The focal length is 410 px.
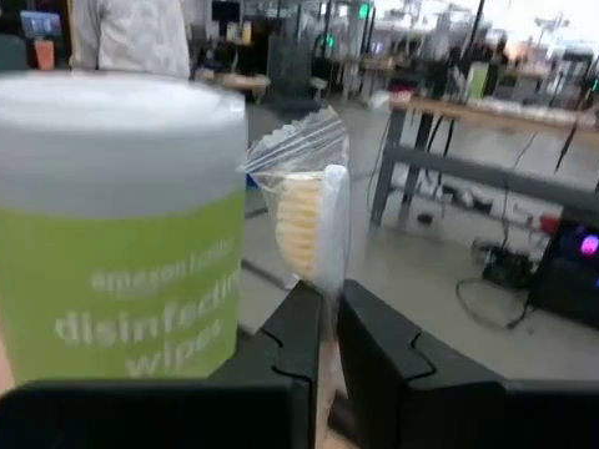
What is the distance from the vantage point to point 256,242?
2.344 meters

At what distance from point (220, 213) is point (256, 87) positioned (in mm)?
3167

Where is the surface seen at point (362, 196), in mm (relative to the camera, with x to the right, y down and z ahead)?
(494, -222, 3212)

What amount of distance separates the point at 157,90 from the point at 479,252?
2651 millimetres

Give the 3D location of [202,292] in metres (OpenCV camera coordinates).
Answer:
(-0.038, 0.026, 0.156)

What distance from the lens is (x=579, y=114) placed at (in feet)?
7.324

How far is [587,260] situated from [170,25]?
2.262 m

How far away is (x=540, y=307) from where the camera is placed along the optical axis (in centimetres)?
205.9

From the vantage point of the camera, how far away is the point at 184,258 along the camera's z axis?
142 millimetres

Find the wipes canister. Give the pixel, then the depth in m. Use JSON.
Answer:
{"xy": [110, 237], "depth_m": 0.126}

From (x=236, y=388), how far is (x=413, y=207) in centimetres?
321.5

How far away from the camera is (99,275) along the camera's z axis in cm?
13.0

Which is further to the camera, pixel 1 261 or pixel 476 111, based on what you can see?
pixel 476 111

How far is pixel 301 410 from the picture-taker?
38mm

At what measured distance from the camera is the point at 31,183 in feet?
0.380

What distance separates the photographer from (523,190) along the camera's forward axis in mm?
2199

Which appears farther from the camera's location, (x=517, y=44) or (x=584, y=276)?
(x=517, y=44)

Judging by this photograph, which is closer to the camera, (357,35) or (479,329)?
(479,329)
